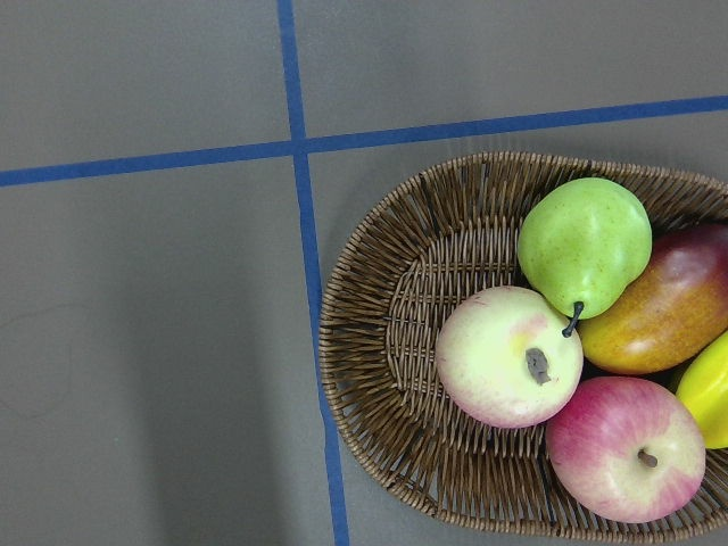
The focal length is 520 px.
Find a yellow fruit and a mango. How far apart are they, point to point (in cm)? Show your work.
Yellow fruit: at (706, 393), depth ≈ 29.3 cm
Mango: at (666, 308), depth ≈ 29.0 cm
Difference in the image plane ≈ 5.4 cm
Depth difference = 29.3 - 29.0 = 0.3 cm
Total distance = √(difference in the image plane² + depth difference²) = √(5.4² + 0.3²) = 5.4 cm
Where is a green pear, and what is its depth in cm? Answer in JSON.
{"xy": [584, 245], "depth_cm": 28.1}
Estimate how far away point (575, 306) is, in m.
0.27
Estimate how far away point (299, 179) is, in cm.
35.9
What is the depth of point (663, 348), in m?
0.29
